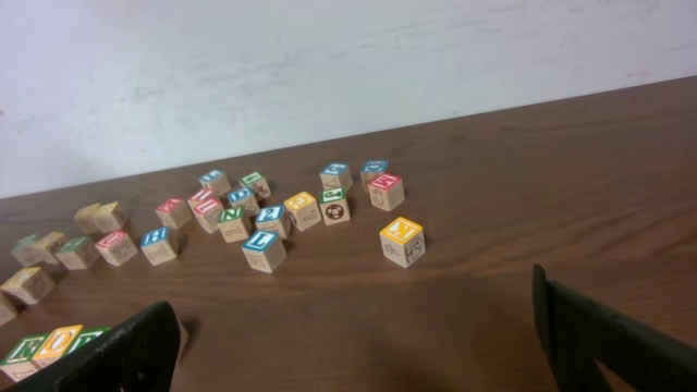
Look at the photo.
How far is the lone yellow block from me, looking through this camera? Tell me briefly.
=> The lone yellow block sits about 12.4in away.
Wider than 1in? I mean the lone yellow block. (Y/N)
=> Y
